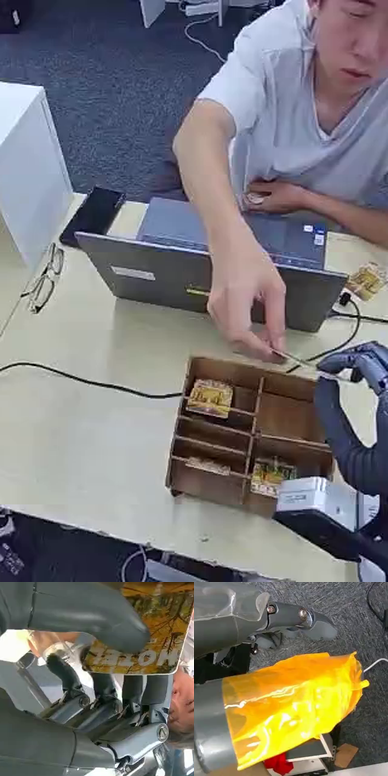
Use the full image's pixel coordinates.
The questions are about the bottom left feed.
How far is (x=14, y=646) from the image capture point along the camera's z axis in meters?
0.644

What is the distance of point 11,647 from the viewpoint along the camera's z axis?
0.639 metres

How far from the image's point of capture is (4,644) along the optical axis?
24.05 inches

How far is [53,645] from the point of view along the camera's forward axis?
58.8cm
